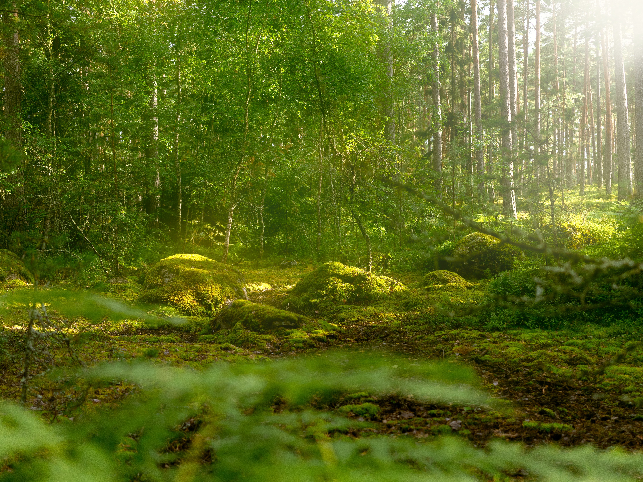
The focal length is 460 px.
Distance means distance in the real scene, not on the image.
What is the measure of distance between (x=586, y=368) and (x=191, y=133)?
17.0 metres

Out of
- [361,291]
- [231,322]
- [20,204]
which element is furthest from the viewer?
[20,204]

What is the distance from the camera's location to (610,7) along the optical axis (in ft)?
69.5

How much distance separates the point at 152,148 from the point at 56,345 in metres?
12.5

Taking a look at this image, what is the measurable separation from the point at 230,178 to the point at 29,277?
1064 centimetres

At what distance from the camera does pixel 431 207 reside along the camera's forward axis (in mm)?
12211

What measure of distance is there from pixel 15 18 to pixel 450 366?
645 centimetres

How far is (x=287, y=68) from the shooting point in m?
14.0

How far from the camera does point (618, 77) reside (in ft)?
58.8

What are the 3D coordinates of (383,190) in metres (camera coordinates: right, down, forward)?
(1.58, -1.29, 11.86)

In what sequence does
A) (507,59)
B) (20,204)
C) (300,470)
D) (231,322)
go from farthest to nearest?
1. (507,59)
2. (20,204)
3. (231,322)
4. (300,470)

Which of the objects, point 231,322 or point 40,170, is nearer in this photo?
point 231,322

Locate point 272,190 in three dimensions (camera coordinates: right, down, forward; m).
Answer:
(-2.00, -2.04, 18.66)

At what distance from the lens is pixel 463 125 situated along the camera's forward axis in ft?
72.5

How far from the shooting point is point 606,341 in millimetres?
5383

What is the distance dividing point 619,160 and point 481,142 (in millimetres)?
4857

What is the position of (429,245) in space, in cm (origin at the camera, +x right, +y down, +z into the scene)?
(48, 2, 209)

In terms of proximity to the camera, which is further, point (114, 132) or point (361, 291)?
point (114, 132)

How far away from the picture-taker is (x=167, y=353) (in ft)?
17.0

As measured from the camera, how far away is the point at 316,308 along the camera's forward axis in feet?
27.7

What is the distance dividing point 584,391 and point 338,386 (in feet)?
11.8

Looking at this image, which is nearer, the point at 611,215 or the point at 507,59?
the point at 611,215

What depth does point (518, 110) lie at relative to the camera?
28883 millimetres
